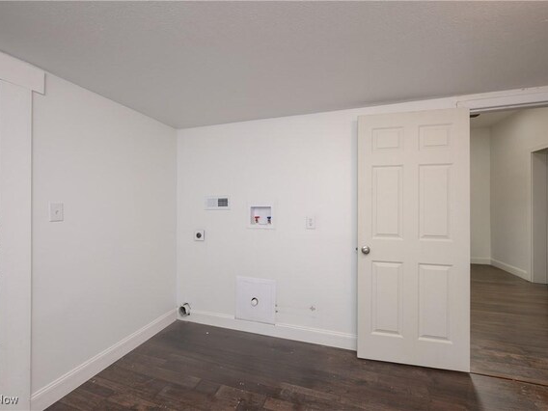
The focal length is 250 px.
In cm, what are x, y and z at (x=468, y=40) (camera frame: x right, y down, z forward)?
(105, -89, 137)

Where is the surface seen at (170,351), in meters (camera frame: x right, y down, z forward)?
(-0.93, 1.32, 2.27)

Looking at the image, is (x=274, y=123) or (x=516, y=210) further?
(x=516, y=210)

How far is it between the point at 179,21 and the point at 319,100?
1267 mm

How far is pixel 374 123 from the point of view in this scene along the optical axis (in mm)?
2159

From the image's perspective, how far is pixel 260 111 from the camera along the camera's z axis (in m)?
2.40

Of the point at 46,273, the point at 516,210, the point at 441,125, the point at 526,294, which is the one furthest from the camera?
the point at 516,210

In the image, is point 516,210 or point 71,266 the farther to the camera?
point 516,210

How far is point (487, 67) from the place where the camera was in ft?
5.37

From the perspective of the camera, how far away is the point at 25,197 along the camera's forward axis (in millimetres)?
1558

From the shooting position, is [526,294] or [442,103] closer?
[442,103]

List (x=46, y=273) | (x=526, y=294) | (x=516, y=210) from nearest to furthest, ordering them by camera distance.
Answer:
1. (x=46, y=273)
2. (x=526, y=294)
3. (x=516, y=210)

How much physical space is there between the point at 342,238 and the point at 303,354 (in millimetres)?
1090

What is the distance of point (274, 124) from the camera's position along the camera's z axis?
258cm

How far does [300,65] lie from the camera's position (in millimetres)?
1607

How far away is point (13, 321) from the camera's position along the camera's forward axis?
1504 millimetres

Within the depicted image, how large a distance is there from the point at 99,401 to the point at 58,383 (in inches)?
12.8

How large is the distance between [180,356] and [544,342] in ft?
10.9

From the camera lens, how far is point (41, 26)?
126 centimetres

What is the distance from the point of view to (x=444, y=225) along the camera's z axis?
80.1 inches

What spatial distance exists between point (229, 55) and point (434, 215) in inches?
75.8

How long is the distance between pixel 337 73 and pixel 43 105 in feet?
6.50

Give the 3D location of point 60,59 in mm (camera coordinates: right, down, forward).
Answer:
(-1311, -897, 1547)
